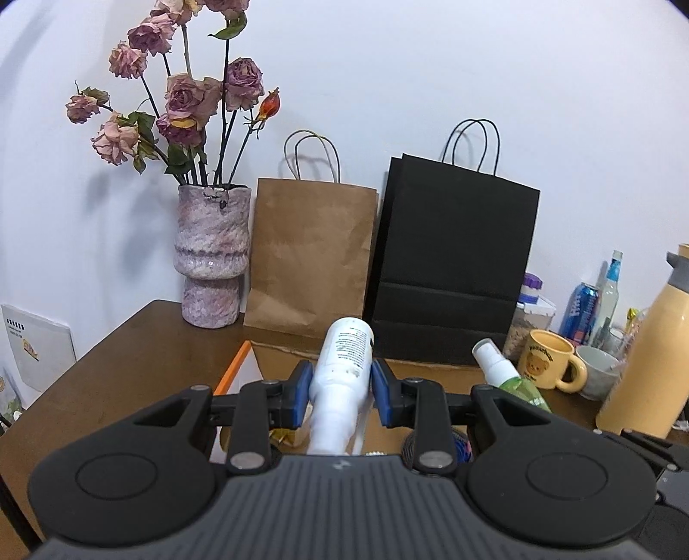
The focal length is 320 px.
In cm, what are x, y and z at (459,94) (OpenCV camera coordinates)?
(22.2, -36.6, 50.3)

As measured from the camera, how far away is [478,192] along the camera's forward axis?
0.460 meters

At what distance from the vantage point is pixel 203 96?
13.00 inches

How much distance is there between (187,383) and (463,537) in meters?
0.412

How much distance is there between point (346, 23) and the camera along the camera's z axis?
457 millimetres

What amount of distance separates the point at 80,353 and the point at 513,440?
100.9 centimetres

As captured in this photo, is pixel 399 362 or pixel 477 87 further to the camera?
pixel 477 87

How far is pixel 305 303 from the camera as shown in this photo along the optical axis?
54.6 cm

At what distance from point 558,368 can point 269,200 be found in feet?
1.917

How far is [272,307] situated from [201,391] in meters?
0.471

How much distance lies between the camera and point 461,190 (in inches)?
18.10

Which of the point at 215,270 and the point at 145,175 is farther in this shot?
the point at 145,175

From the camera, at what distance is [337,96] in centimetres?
50.8

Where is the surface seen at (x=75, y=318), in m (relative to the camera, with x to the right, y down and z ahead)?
(-0.722, 0.085, 0.641)

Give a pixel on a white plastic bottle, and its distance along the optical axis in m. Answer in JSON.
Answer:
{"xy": [345, 366], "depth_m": 0.129}

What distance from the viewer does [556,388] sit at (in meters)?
0.471

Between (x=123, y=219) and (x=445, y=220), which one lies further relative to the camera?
(x=123, y=219)

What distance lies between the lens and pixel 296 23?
45.5 cm
